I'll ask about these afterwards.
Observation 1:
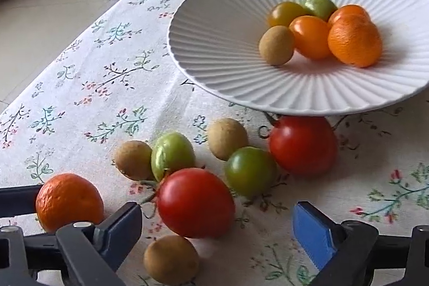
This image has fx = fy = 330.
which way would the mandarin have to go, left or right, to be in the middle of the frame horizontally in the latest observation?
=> right
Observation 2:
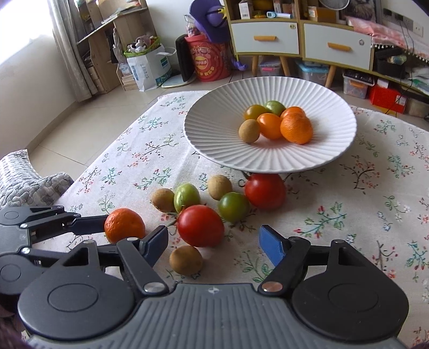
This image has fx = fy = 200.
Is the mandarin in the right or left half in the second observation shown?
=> left
